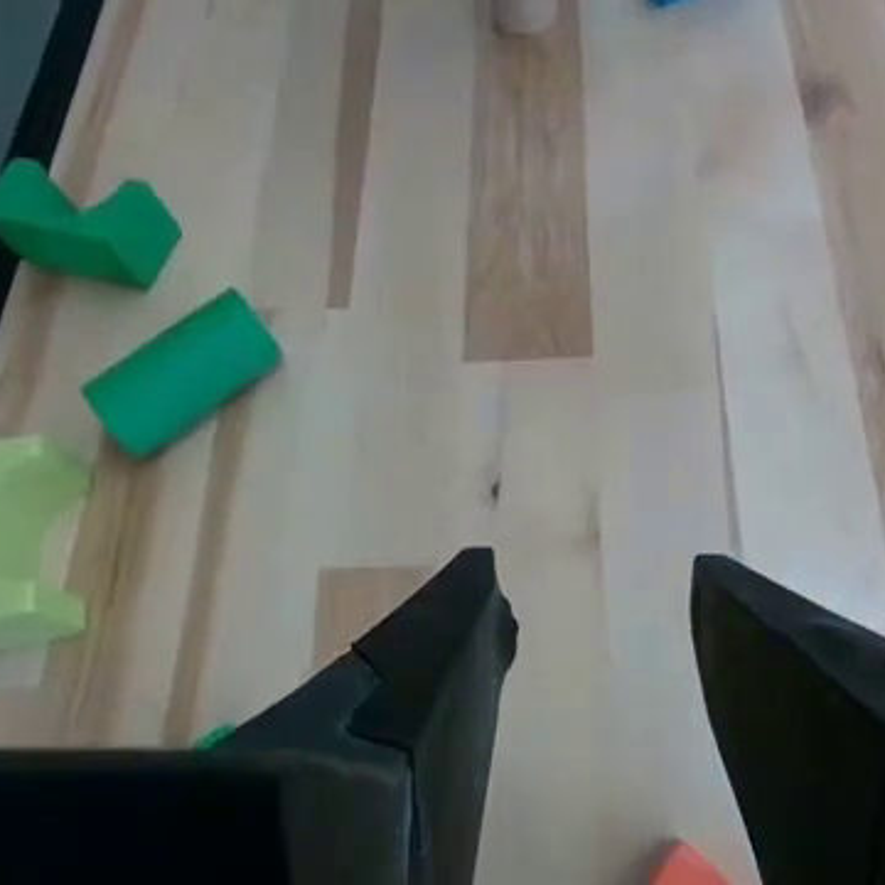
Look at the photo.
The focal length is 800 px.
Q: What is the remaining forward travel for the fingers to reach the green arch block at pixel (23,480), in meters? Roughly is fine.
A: 0.14 meters
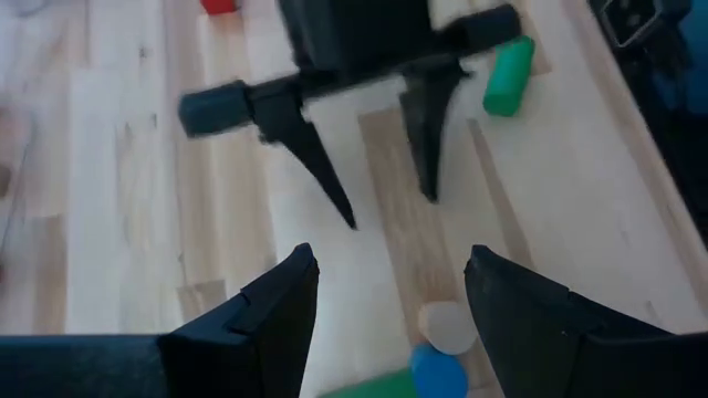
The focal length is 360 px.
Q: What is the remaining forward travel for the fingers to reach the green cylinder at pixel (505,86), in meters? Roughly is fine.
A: 0.20 meters
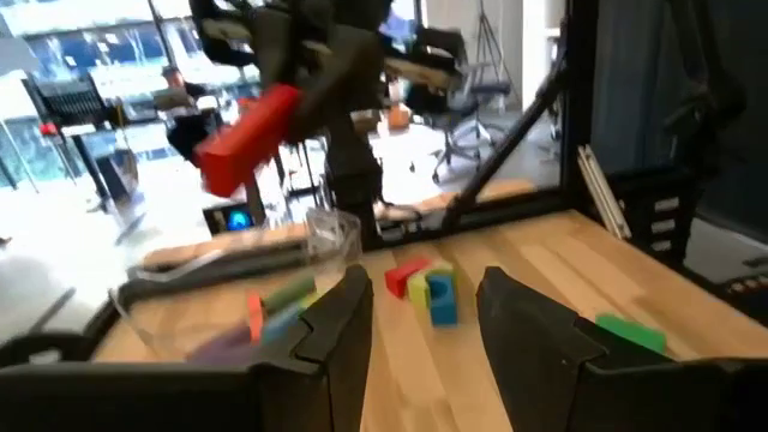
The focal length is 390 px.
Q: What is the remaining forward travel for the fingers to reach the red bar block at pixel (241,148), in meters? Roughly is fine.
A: 0.05 meters
